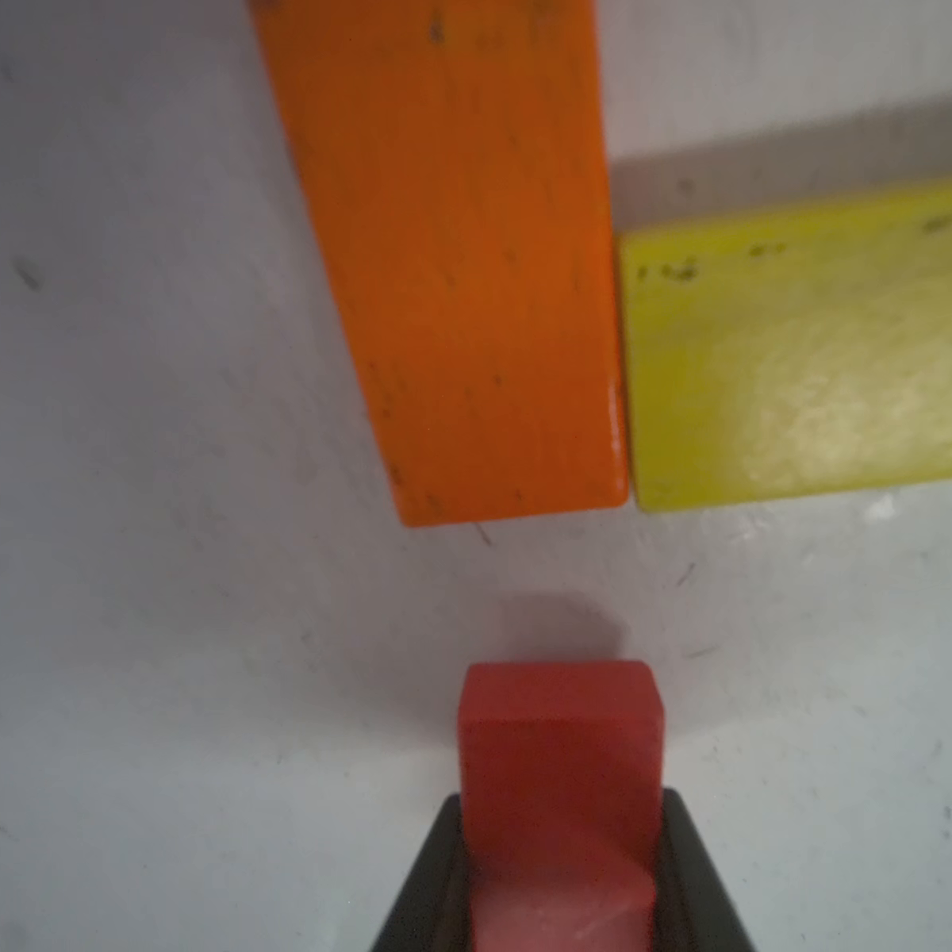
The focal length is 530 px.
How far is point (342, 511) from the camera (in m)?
0.083
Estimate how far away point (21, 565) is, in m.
0.091
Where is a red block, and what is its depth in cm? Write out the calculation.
Location: (559, 728)
Edge pixels: (462, 806), (660, 806)
Span in pixels = 660 - 462 = 198 px
Physical span: about 2.8 cm
Depth = focal length * physical span / span in pixels = 530 * 2.8 / 198 = 7.5 cm
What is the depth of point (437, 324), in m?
0.056
